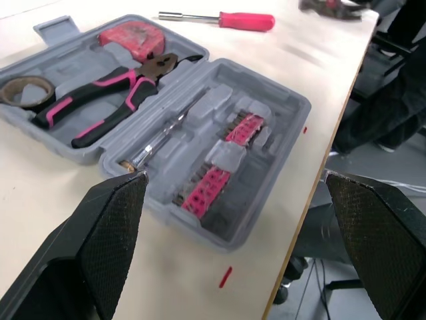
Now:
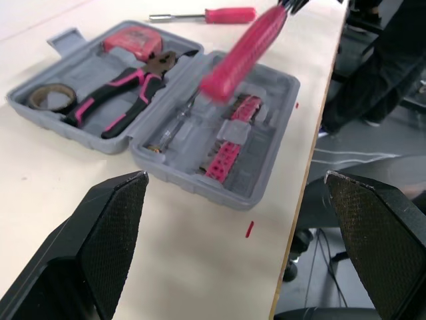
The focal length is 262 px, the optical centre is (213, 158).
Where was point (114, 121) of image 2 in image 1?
[90, 127]
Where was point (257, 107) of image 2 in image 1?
[257, 129]
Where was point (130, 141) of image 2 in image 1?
[102, 153]
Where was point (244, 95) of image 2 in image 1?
[245, 113]
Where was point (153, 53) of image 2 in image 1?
[152, 53]
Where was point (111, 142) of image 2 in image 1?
[79, 153]
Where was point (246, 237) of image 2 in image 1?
[220, 287]
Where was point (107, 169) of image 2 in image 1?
[74, 183]
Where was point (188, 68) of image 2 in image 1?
[188, 75]
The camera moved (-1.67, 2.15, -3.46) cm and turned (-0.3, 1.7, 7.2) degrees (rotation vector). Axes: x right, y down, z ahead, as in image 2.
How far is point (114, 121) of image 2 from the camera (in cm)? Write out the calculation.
Match in image 1: (90, 127)
Lens distortion: small
Without the rotation = (90, 127) rotated by (0.3, -1.7, -7.2) degrees = (77, 142)
Disparity in x = 77 - 114 = -37 px
Pixels from centre = 77 - 213 = -136 px
Depth = (focal length * move right - pixels from centre * move ahead) / disparity = (262 * (-1.67) - (-136) * (-3.46)) / (-37) = (-437.54 - 470.56) / (-37) = -908.1 / (-37) = 24.5 cm
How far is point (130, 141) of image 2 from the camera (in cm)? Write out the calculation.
Match in image 1: (102, 153)
Lens distortion: small
Without the rotation = (102, 153) rotated by (0.3, -1.7, -7.2) degrees = (93, 166)
Disparity in x = 93 - 130 = -37 px
Pixels from centre = 93 - 213 = -120 px
Depth = (focal length * move right - pixels from centre * move ahead) / disparity = (262 * (-1.67) - (-120) * (-3.46)) / (-37) = (-437.54 - 415.2) / (-37) = -852.74 / (-37) = 23.0 cm
